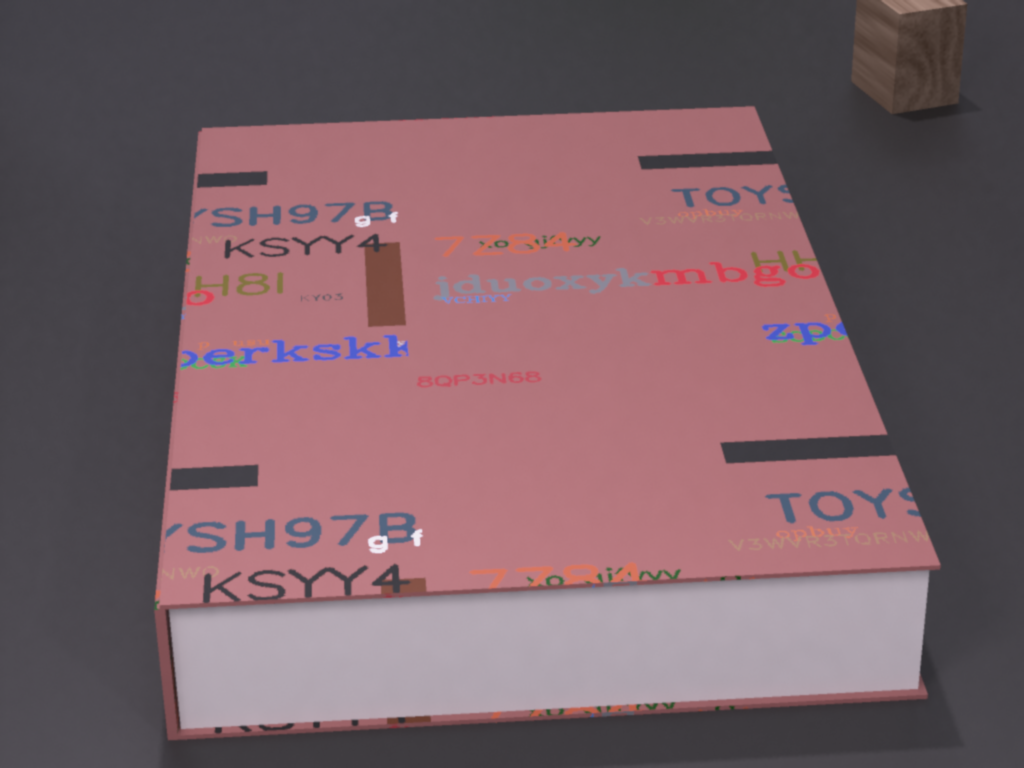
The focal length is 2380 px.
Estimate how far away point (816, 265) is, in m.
0.561
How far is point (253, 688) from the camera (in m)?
0.458
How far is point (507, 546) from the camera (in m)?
0.460
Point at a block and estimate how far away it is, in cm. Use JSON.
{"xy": [909, 52], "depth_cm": 70.5}
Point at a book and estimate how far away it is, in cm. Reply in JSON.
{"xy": [520, 435], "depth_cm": 49.6}
